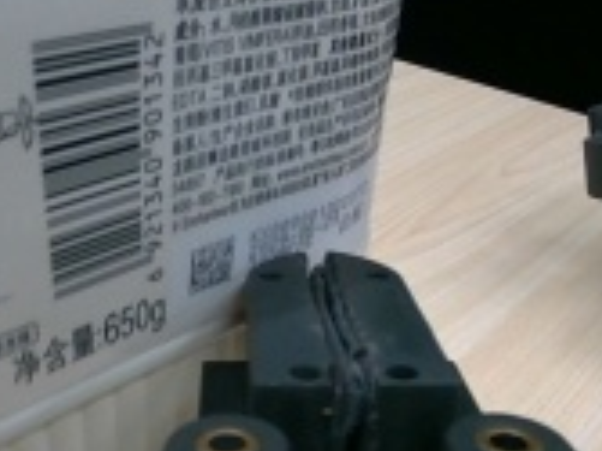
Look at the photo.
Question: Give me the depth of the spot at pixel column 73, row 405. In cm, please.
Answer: 9.8

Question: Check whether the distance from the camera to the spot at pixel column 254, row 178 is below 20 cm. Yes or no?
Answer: yes

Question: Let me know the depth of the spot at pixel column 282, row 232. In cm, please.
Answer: 11.9

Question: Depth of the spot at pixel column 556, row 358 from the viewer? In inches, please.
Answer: 11.7

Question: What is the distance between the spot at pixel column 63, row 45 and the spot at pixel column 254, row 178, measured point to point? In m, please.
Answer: 0.033

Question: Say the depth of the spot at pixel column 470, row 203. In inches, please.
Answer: 16.0

